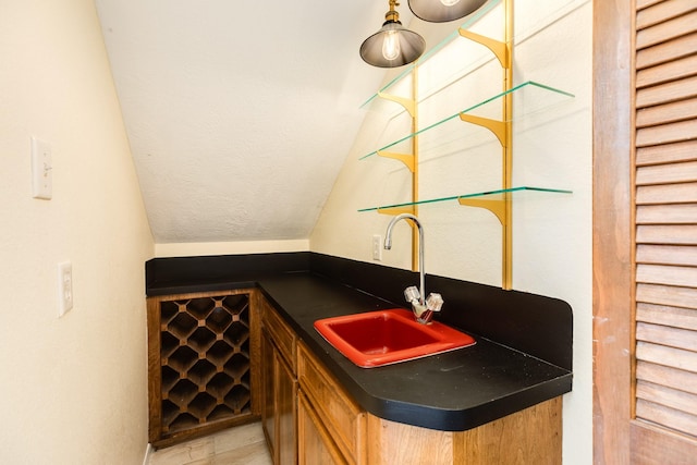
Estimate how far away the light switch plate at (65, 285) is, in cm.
79.2
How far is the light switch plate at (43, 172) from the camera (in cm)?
69.8
